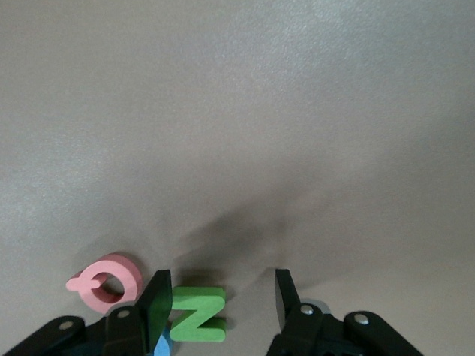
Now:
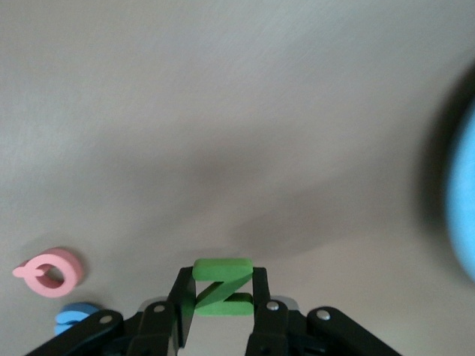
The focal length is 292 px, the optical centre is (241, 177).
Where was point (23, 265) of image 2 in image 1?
[78, 275]
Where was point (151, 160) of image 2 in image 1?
[219, 137]
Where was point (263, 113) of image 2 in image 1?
[350, 67]
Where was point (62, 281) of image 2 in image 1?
[122, 293]
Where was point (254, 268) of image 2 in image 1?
on the gripper
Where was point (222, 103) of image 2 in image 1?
[300, 59]
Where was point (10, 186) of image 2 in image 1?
[62, 183]
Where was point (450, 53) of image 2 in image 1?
out of view
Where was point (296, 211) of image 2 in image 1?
[398, 187]
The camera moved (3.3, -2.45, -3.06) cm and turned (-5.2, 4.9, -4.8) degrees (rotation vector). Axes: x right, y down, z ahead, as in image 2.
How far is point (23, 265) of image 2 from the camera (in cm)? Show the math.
In image 1: (78, 275)
Lens distortion: small
Without the rotation = (78, 275) rotated by (5.2, -4.9, 4.8) degrees = (41, 235)
Parallax in y = 235 - 265 = -30 px
Pixels from centre = 235 - 177 = 58 px
Depth = (focal length * move down - pixels from centre * move ahead) / parallax = (292 * (-2.45) - 58 * (-3.06)) / (-30) = (-715.4 - (-177.48)) / (-30) = -537.92 / (-30) = 17.9 cm
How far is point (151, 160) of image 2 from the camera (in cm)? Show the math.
In image 1: (219, 137)
Lens distortion: small
Without the rotation = (219, 137) rotated by (5.2, -4.9, 4.8) degrees = (198, 106)
Parallax in y = 106 - 160 = -54 px
Pixels from centre = 106 - 177 = -71 px
Depth = (focal length * move down - pixels from centre * move ahead) / parallax = (292 * (-2.45) - (-71) * (-3.06)) / (-54) = (-715.4 - 217.26) / (-54) = -932.66 / (-54) = 17.3 cm
